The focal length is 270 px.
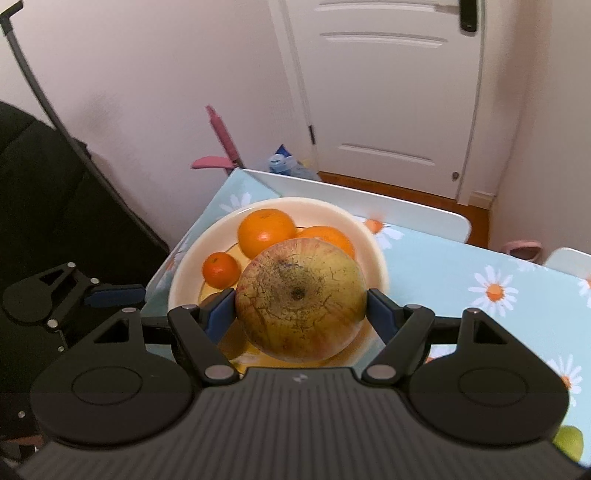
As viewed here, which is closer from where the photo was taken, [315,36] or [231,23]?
[231,23]

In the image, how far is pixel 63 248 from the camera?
362 mm

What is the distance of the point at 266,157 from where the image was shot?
3.845ft

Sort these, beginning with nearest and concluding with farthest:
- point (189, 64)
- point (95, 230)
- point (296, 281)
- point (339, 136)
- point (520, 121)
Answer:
point (296, 281), point (95, 230), point (189, 64), point (520, 121), point (339, 136)

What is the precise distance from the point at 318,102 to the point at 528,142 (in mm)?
904

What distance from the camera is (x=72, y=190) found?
0.380 meters

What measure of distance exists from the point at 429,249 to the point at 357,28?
0.958 meters

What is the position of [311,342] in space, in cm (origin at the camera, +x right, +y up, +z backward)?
(0.5, -4.8, -11.1)

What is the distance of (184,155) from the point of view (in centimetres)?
78.3

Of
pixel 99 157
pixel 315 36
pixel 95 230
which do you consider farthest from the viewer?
pixel 315 36

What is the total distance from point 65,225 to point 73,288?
0.346m

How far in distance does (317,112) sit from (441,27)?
2.307ft

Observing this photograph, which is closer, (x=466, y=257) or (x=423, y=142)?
(x=466, y=257)

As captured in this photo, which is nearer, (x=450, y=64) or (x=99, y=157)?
(x=99, y=157)

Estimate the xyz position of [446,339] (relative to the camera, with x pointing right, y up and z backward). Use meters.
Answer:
(0.051, -0.038, -0.081)

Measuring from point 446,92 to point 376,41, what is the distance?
0.327m

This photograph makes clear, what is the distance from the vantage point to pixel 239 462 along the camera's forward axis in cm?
3.2

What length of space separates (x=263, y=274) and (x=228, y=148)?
15.75 inches

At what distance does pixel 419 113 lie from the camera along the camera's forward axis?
0.980 meters

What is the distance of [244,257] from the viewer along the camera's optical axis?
0.946 ft

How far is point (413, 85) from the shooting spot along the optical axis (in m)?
0.897

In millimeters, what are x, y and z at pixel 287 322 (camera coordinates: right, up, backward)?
(-5, -39, -112)

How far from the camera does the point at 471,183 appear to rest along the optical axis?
1098mm
